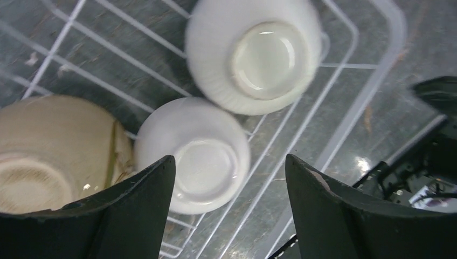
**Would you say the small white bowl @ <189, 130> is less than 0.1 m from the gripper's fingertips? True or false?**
true

